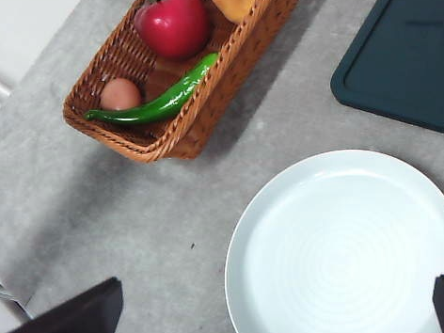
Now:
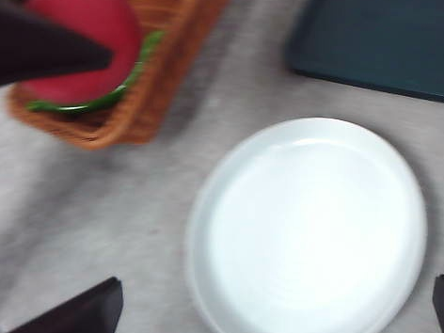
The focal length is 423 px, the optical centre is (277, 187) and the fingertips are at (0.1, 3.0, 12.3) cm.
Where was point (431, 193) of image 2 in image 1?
out of view
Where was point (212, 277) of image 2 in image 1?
[246, 297]
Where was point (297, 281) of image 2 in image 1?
[332, 312]
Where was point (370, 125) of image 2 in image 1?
[415, 162]
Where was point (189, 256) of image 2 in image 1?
[226, 274]
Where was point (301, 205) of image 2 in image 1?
[341, 235]
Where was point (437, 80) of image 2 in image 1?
out of view
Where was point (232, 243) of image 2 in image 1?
[269, 265]
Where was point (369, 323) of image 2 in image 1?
out of view
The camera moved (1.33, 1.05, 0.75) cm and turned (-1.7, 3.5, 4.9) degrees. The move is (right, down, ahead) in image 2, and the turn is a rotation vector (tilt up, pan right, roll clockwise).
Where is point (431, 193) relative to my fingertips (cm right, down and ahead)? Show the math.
Same point in image 1: out of view, so can't triangulate
Depth: about 30.1 cm
Right of the camera = (x - centre x) * depth / focal length = (431 - 277) * 30.1 / 423 = 11.0 cm
Down from the camera = (y - centre y) * depth / focal length = (193 - 187) * 30.1 / 423 = 0.4 cm
From the fingertips = (right, down, depth) - fingertips = (11.0, 0.4, 30.1) - (0.1, 3.0, 12.3) = (10.9, -2.6, 17.8) cm
Between the fingers? no
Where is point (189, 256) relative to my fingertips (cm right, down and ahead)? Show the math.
Same point in image 1: (226, 274)
Lens distortion: small
Without the rotation = (226, 274) rotated by (1.7, -3.5, -4.9) degrees = (207, 267)
Parallax in x = 207 - 189 = 18 px
Pixels from centre = 207 - 277 = -70 px
Depth = (focal length * move right - pixels from centre * move ahead) / parallax = (423 * 1.33 - (-70) * 0.75) / 18 = (562.59 - (-52.5)) / 18 = 615.09 / 18 = 34.2 cm
Right of the camera = (x - centre x) * depth / focal length = (189 - 277) * 34.2 / 423 = -7.1 cm
Down from the camera = (y - centre y) * depth / focal length = (256 - 187) * 34.2 / 423 = 5.6 cm
From the fingertips = (right, down, depth) - fingertips = (-7.1, 5.6, 34.2) - (0.1, 3.0, 12.3) = (-7.2, 2.6, 21.9) cm
Between the fingers? no
